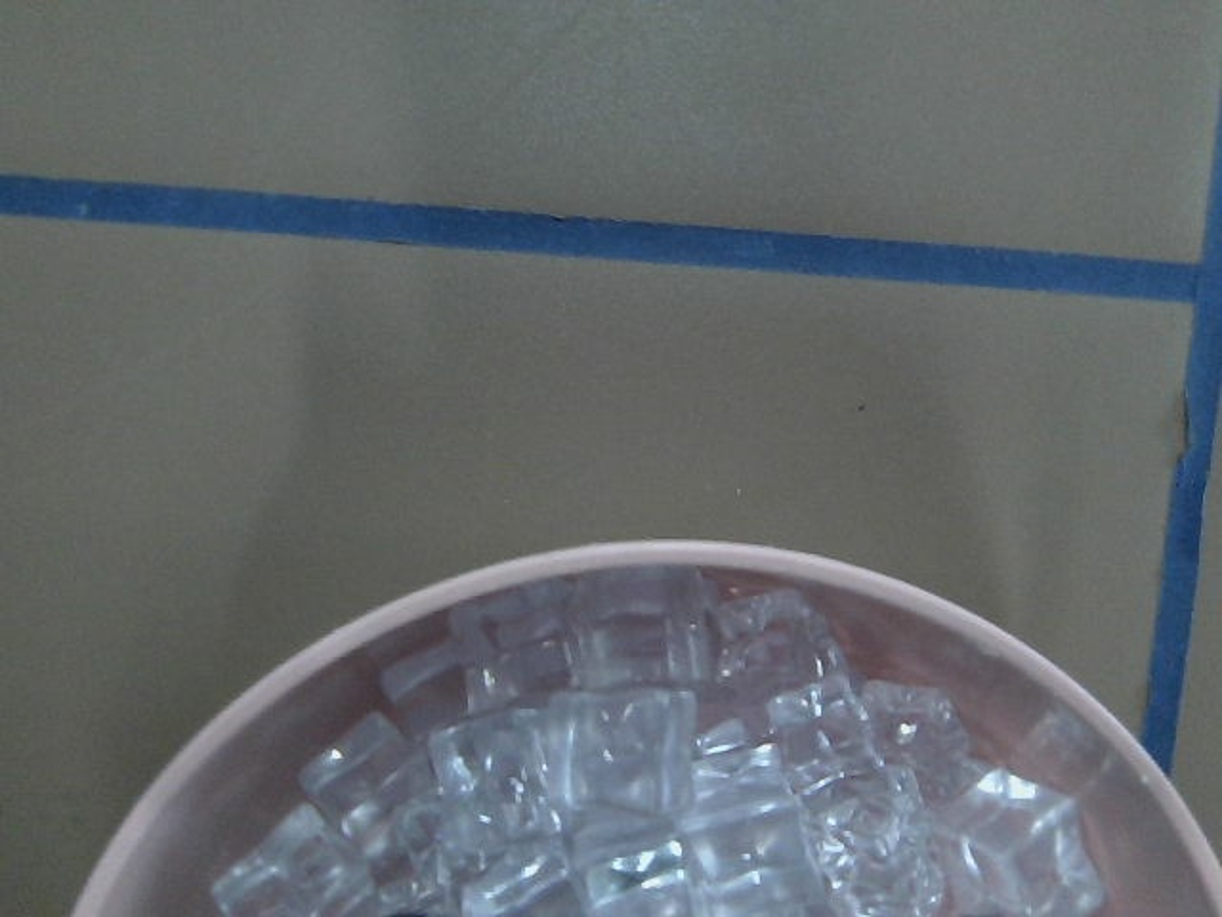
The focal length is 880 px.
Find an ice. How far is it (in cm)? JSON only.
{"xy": [1012, 851], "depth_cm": 17.7}
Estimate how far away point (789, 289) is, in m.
0.228
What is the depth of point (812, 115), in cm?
22.4
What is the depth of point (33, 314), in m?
0.224
